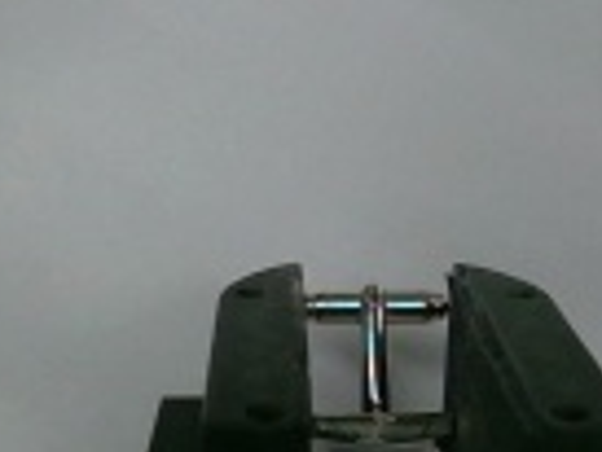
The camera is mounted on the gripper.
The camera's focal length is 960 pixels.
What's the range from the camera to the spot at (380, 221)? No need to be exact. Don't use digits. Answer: one hundred twenty-six millimetres
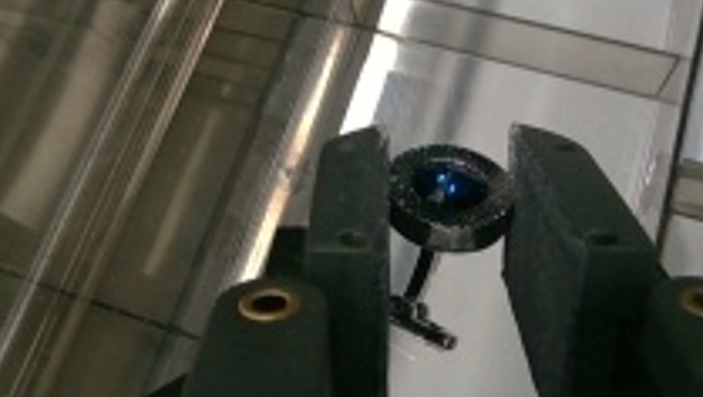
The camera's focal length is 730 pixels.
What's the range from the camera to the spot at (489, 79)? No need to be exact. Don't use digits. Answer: two hundred twenty-two millimetres
